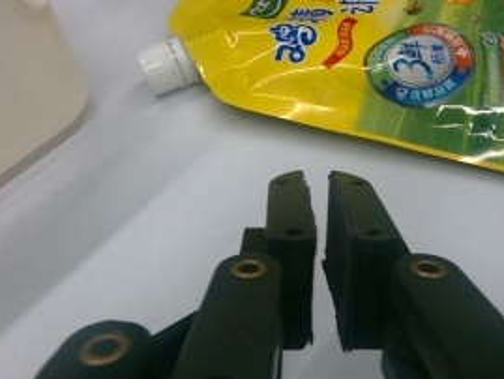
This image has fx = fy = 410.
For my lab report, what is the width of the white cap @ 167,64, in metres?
0.020
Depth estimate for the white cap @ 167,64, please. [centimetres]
17.6
